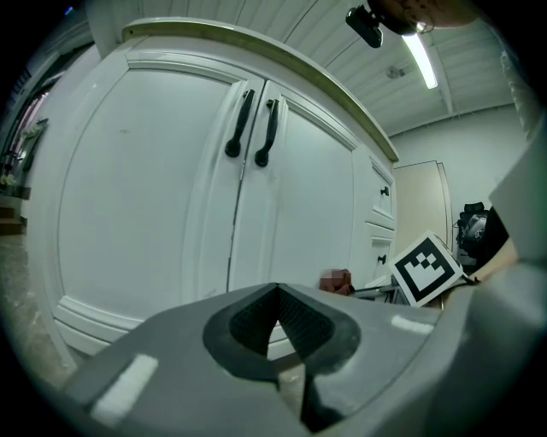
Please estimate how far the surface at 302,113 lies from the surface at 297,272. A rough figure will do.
They're about 28 centimetres apart.
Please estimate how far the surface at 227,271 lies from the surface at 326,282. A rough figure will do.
They're about 16 centimetres apart.
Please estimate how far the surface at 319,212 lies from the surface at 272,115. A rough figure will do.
They're about 16 centimetres apart.
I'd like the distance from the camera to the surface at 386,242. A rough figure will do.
Maybe 35 centimetres.
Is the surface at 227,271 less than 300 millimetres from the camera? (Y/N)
Y.
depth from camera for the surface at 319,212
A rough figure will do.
20 centimetres, roughly.
